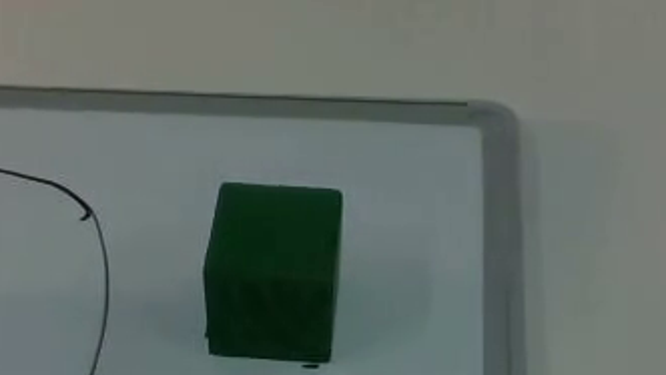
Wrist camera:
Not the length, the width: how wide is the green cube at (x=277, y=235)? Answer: 4.9 cm.
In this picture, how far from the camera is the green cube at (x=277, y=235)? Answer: 46.1 cm.
